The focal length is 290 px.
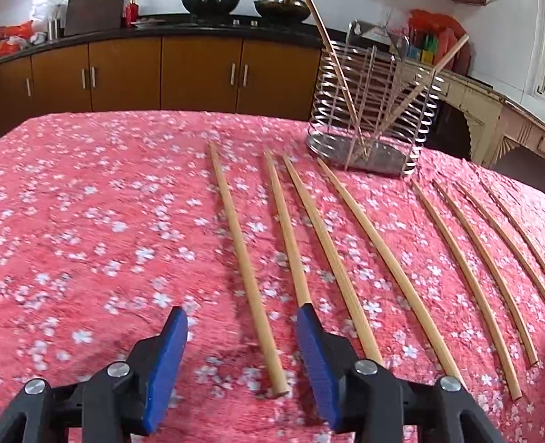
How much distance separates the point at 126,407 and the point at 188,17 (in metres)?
1.97

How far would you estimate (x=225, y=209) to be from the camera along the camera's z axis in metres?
0.21

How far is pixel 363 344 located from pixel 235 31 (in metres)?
1.38

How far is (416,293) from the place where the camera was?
0.561ft

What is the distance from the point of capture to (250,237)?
0.20 m

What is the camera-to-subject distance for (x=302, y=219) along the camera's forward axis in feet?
0.73

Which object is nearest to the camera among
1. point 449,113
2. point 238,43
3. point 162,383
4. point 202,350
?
point 162,383

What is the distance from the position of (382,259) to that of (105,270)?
0.18 meters

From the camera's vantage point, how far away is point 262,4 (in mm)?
1245

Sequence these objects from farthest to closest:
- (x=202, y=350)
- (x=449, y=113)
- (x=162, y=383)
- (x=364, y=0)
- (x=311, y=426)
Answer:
(x=364, y=0) > (x=449, y=113) > (x=202, y=350) > (x=311, y=426) > (x=162, y=383)

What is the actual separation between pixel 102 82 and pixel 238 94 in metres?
0.69

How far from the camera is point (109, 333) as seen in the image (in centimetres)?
12.0

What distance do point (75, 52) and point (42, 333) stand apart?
1.53m

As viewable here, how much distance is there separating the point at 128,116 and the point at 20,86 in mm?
1454

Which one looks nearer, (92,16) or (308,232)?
(308,232)

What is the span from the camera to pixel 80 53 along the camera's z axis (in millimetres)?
1033

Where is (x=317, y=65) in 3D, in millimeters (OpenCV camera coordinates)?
(230, -755, 1273)

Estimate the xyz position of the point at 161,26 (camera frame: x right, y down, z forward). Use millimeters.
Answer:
(-542, -1030, 1203)

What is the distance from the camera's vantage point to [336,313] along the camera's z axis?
0.16 metres

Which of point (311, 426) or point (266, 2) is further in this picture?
point (266, 2)

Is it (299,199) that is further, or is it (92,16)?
(92,16)

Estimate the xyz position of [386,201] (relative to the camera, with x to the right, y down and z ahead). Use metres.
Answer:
(0.113, -0.021, 0.274)

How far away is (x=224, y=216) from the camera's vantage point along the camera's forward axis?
0.21 m
